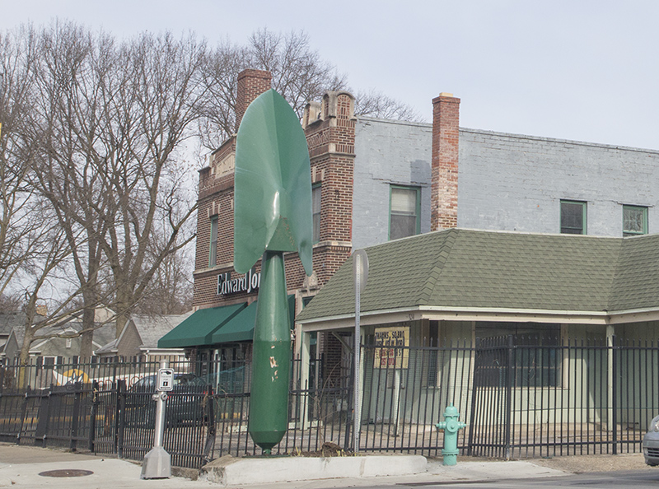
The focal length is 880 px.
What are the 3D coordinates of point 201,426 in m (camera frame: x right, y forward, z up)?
(-1.85, 12.72, -2.64)

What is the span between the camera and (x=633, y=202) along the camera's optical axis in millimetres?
25500

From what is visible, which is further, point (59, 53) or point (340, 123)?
point (59, 53)

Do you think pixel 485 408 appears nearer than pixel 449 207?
Yes

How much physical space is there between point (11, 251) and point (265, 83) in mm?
10431

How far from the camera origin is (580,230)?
25.1 meters

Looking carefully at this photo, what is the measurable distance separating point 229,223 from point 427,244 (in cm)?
874

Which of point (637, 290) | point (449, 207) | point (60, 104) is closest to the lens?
point (637, 290)

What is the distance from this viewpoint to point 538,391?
64.4 feet

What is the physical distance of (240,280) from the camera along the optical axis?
1023 inches

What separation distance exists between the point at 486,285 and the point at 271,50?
32013mm

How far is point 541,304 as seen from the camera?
1859 centimetres

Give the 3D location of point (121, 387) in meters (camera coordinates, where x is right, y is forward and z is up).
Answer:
(-3.55, 15.01, -2.44)

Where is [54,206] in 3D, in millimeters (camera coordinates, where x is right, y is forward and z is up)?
(-10400, 33281, 1450)

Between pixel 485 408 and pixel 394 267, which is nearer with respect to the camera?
pixel 485 408

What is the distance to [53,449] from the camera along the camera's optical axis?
16844 mm

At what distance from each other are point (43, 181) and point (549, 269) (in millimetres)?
22110

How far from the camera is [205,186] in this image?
2950 cm

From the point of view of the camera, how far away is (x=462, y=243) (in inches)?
783

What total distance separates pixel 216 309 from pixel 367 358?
9.14m

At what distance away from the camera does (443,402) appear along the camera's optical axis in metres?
18.7

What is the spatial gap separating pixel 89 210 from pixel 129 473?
23.4 metres

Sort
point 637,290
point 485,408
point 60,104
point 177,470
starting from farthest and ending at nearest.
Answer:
point 60,104, point 637,290, point 485,408, point 177,470
